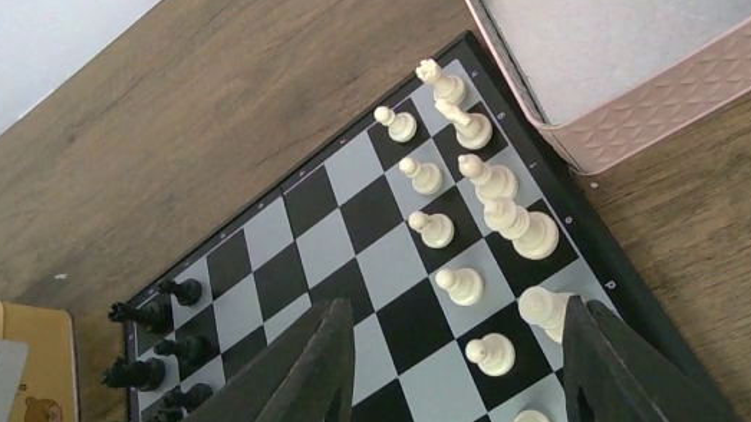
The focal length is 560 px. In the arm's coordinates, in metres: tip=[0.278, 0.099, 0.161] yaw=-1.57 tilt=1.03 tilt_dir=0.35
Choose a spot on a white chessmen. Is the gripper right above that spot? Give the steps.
White chessmen: pixel (490, 350)
Spot straight below the gripper: (652, 391)
Error right in the picture ≈ -0.051 m
Error up in the picture ≈ 0.014 m
Picture right, in the arm's axes = (cos(yaw), sin(yaw)) = (cos(-1.57), sin(-1.57)) = (0.001, -1.000)
Picture up, in the arm's axes = (-sin(yaw), cos(yaw)) = (1.000, 0.001)
Move = error right × picture right + error up × picture up = -0.051 × (0.001, -1.000) + 0.014 × (1.000, 0.001) = (0.014, 0.051) m
Goal = tip + move = (0.278, 0.099) + (0.014, 0.051) = (0.292, 0.150) m
Length of the move = √(0.014² + 0.051²) = 0.053 m
Lined up (within 0.02 m)? 0.053 ≥ 0.02, so no
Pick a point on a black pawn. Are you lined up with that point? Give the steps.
Black pawn: pixel (187, 292)
Spot straight below the gripper: (652, 391)
Error right in the picture ≈ -0.243 m
Error up in the picture ≈ 0.056 m
Picture right, in the arm's axes = (cos(yaw), sin(yaw)) = (cos(-1.57), sin(-1.57)) = (0.001, -1.000)
Picture up, in the arm's axes = (-sin(yaw), cos(yaw)) = (1.000, 0.001)
Move = error right × picture right + error up × picture up = -0.243 × (0.001, -1.000) + 0.056 × (1.000, 0.001) = (0.056, 0.243) m
Goal = tip + move = (0.278, 0.099) + (0.056, 0.243) = (0.334, 0.342) m
Length of the move = √(0.056² + 0.243²) = 0.249 m
Lined up (within 0.02 m)? 0.249 ≥ 0.02, so no
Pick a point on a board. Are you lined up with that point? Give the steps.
Board: pixel (328, 234)
Spot straight below the gripper: (652, 391)
Error right in the picture ≈ -0.149 m
Error up in the picture ≈ 0.078 m
Picture right, in the arm's axes = (cos(yaw), sin(yaw)) = (cos(-1.57), sin(-1.57)) = (0.001, -1.000)
Picture up, in the arm's axes = (-sin(yaw), cos(yaw)) = (1.000, 0.001)
Move = error right × picture right + error up × picture up = -0.149 × (0.001, -1.000) + 0.078 × (1.000, 0.001) = (0.078, 0.149) m
Goal = tip + move = (0.278, 0.099) + (0.078, 0.149) = (0.356, 0.248) m
Length of the move = √(0.078² + 0.149²) = 0.168 m
Lined up (within 0.02 m)? 0.168 ≥ 0.02, so no
